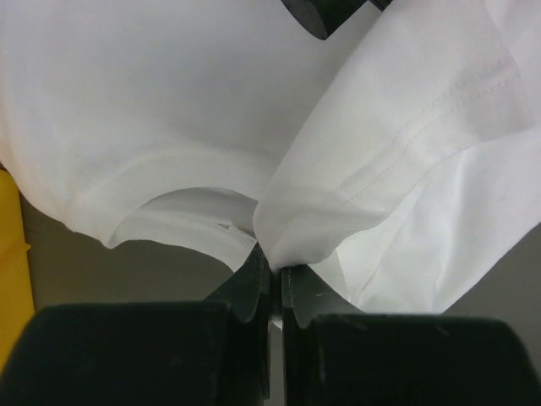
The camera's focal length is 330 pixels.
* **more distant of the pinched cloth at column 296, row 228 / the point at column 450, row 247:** the point at column 450, row 247
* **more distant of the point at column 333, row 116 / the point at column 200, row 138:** the point at column 200, row 138
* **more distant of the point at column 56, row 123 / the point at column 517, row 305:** the point at column 517, row 305
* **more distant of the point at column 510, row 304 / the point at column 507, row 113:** the point at column 510, row 304
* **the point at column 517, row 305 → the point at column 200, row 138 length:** 23 cm
